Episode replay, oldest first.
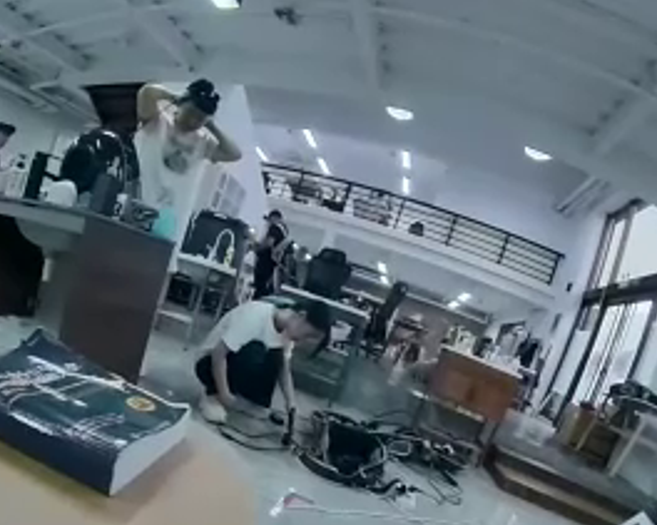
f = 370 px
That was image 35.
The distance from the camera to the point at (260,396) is 6.3 ft.
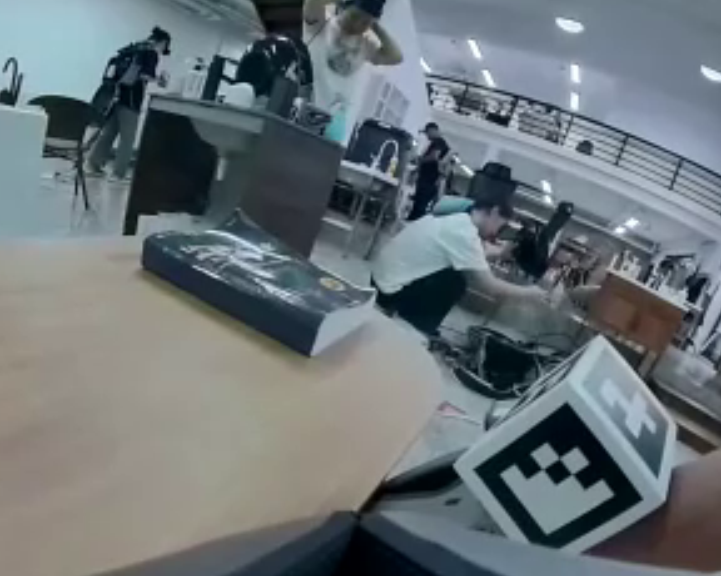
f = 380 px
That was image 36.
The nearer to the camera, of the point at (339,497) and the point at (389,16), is the point at (339,497).
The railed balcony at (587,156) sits 16.4 ft from the camera.
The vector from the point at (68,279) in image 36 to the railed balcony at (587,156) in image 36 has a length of 20.4 ft.
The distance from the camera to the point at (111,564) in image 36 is 0.4 ft.
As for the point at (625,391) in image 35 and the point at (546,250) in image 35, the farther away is the point at (546,250) in image 35.
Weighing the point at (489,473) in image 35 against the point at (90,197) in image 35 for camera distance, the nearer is the point at (90,197) in image 35.
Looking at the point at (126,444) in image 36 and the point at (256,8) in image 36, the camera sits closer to the point at (126,444) in image 36.
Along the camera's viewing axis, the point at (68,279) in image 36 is 1.1 ft out.
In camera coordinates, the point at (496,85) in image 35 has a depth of 10.2 ft.
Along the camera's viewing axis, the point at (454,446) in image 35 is 8.3 ft out.
